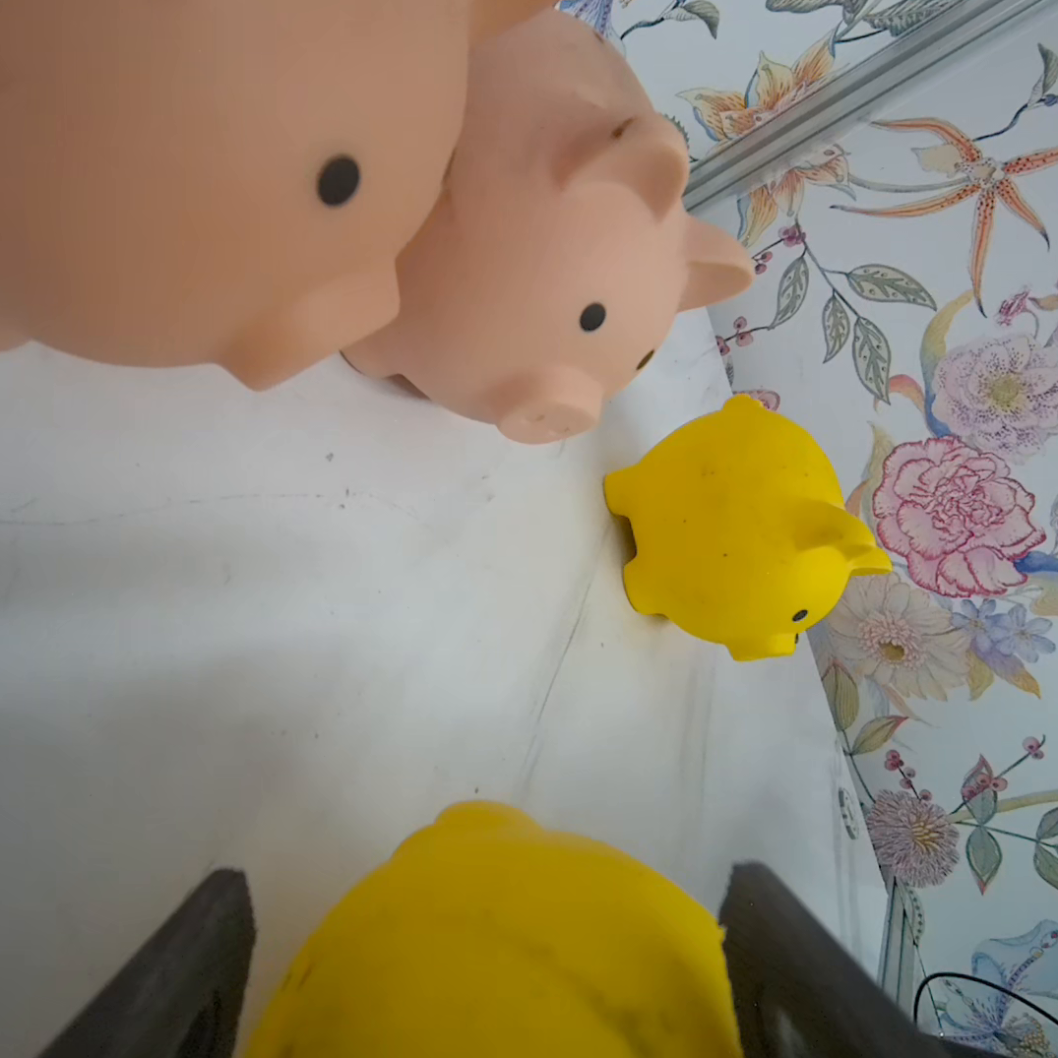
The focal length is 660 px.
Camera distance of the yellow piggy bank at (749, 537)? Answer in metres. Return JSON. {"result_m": 0.29}
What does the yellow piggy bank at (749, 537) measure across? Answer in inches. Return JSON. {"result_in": 4}
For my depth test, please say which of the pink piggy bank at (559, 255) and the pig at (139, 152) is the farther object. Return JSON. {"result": "pink piggy bank"}
